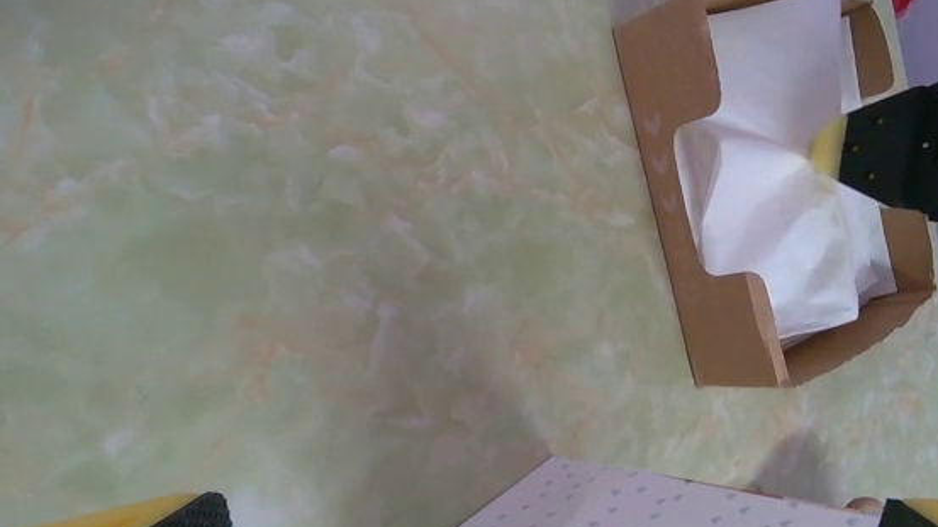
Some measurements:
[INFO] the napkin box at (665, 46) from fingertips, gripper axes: 6 cm to the right, 1 cm up and 29 cm forward
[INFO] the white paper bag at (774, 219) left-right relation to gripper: right
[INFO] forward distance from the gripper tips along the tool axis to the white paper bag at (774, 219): 29 cm
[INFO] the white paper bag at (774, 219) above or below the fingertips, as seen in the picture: above
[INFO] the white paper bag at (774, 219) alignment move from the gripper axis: 13 cm to the right and 9 cm down
